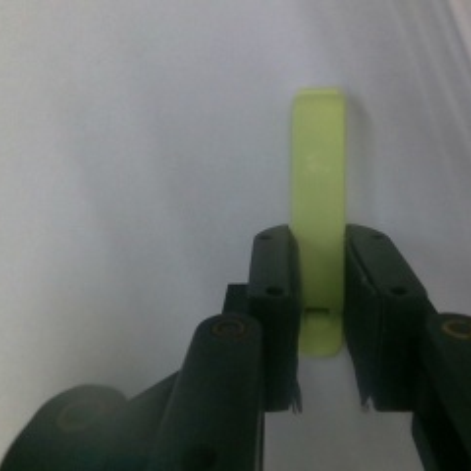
Input: How much distance separates the camera from the lime-green clip in inches? Just the number.
Output: 3.5
Input: how long is the lime-green clip
(Unit: inches) Just the number.
Output: 2.2
Input: Wider than 0.9 inches? I mean the lime-green clip.
Output: No.
